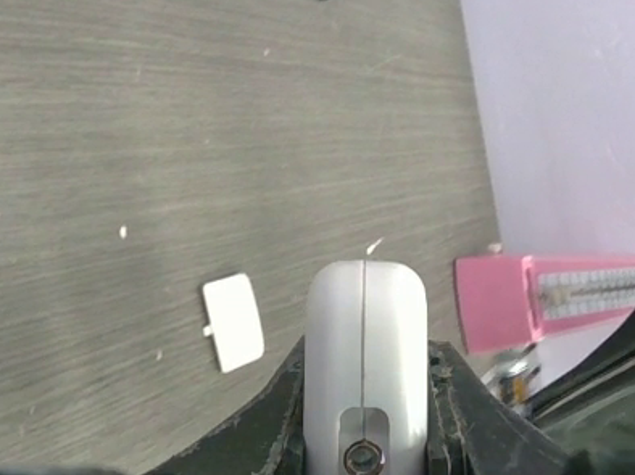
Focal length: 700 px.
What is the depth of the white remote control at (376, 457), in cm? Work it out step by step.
Actual span ≈ 1.5 cm
Endpoints: (307, 457), (424, 457)
Span in pixels = 424 − 307 = 117 px
Distance from the camera = focal length × actual span / span in pixels = 700 × 1.5 / 117 = 9.0 cm
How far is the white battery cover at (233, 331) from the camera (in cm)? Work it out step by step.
Actual span ≈ 5.1 cm
Endpoints: (220, 277), (242, 366)
Span in pixels = √((242 − 220)² + (366 − 277)²) = 92 px
Distance from the camera = focal length × actual span / span in pixels = 700 × 5.1 / 92 = 38.8 cm
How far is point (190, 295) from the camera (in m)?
0.362
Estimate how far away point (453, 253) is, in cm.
66.5
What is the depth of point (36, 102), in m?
0.298
